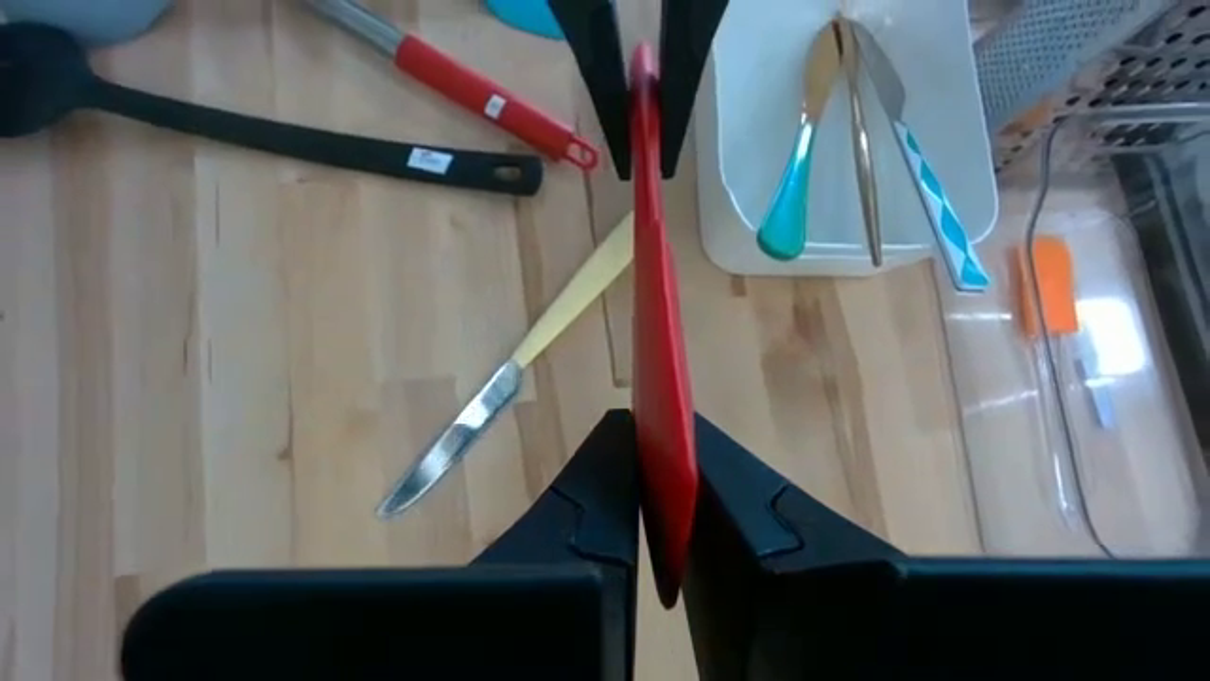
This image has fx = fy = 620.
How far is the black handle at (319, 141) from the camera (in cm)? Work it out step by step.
Physical span ≈ 24.8 cm
Endpoints: (90, 101), (541, 180)
Span in pixels = √((541 - 90)² + (180 - 101)²) = 458 px
Depth = focal length × physical span / span in pixels = 620 × 24.8 / 458 = 33.6 cm
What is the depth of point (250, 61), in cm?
36.2
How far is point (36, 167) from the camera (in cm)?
33.7
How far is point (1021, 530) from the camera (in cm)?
35.7
